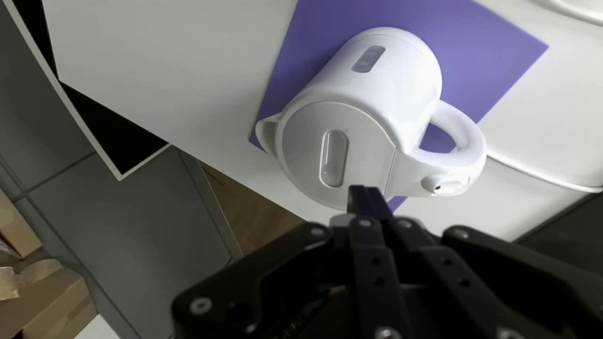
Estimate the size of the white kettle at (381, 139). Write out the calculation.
True size ≈ 14.7 cm
Opposite edges: (321, 69), (429, 196)
Size in pixels = √((429 − 321)² + (196 − 69)²) = 167 px
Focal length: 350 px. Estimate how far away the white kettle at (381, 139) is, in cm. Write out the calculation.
Depth = focal length × true size / size in pixels = 350 × 14.7 / 167 = 30.8 cm
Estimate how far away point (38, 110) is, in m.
1.19
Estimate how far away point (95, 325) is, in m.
1.40
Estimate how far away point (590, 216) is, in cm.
40.5
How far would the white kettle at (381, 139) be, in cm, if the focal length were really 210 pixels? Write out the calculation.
Depth = focal length × true size / size in pixels = 210 × 14.7 / 167 = 18.5 cm
